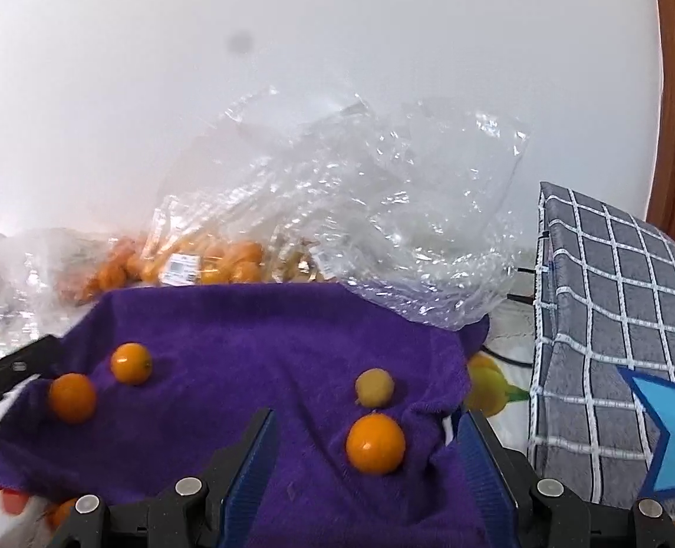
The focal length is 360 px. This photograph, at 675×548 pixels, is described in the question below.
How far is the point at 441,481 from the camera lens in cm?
15.4

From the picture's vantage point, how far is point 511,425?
7.90 inches

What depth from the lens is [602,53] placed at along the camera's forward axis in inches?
12.66

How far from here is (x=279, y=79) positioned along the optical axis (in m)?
0.400

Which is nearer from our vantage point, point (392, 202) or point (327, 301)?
point (327, 301)

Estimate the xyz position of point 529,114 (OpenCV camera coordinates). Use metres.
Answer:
(0.234, -0.211, 0.383)

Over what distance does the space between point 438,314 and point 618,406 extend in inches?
5.67

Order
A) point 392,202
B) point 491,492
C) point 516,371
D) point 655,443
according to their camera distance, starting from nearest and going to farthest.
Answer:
point 491,492 < point 655,443 < point 516,371 < point 392,202

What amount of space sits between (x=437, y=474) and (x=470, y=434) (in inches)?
3.56

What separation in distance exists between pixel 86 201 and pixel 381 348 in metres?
0.530

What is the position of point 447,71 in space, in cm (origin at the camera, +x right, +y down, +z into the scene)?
(12.5, -25.0, 37.6)

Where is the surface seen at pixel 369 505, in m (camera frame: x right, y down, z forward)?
(0.015, 0.118, 0.158)

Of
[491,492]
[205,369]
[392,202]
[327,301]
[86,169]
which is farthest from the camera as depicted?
[86,169]

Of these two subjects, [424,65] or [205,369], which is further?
[424,65]

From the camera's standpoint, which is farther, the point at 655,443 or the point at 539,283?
the point at 539,283

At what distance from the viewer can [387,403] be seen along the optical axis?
21.8 cm

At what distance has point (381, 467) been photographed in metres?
0.167

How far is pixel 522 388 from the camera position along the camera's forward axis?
22.8 centimetres

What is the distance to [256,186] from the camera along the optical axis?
15.83 inches

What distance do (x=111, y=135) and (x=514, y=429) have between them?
1.965 feet

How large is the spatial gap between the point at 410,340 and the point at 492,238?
106 millimetres

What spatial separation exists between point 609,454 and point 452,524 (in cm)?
10.9

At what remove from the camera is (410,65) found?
0.379m
